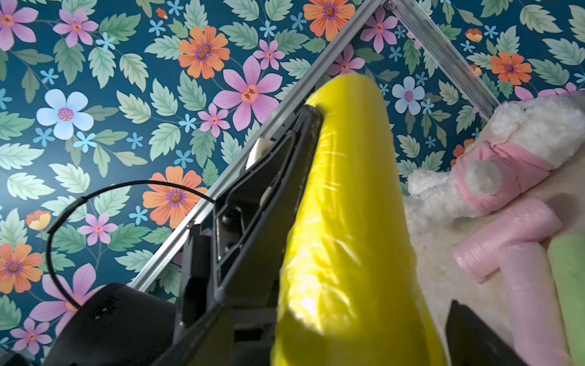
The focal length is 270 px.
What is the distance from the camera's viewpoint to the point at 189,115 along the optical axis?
0.608 meters

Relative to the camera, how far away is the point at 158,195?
62.6cm

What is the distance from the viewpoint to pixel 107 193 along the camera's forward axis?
620 millimetres

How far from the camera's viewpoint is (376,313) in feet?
0.241

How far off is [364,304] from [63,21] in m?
0.749

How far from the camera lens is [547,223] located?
0.301 m

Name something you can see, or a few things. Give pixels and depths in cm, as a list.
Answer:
- roll (350, 243): 8.3 cm

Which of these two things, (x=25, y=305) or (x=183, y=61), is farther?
(x=25, y=305)

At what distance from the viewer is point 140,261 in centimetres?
64.3

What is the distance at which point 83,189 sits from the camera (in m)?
0.617

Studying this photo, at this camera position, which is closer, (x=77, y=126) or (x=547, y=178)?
(x=547, y=178)

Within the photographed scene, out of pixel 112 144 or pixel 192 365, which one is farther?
pixel 112 144

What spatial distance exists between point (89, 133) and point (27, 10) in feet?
0.755

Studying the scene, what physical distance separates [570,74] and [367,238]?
2.035ft

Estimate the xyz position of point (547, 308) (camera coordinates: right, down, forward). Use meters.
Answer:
(0.266, 0.123, 0.253)

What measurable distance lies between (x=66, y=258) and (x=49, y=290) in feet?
0.219

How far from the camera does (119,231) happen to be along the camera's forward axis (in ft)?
2.075

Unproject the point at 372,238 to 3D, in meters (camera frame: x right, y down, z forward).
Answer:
(0.026, 0.016, 0.083)
